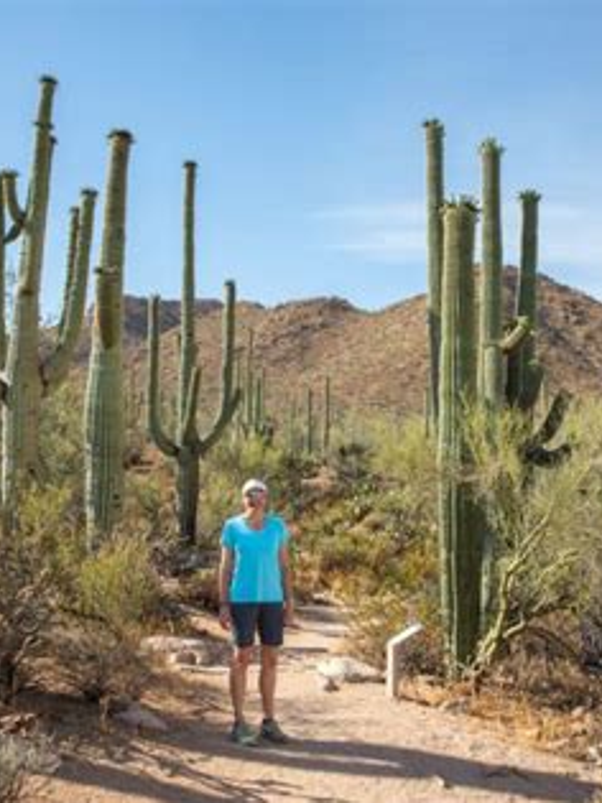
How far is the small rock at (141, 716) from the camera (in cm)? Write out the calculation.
Edge pixels: (118, 710), (168, 728)
Physical size ≈ 35.8 cm
Size in pixels = √((168 − 118)² + (728 − 710)²) = 53 px
Focal length ≈ 1000 px
Distance = focal length × physical size ÷ size in pixels = 1000 × 35.8 ÷ 53 = 675.5 cm
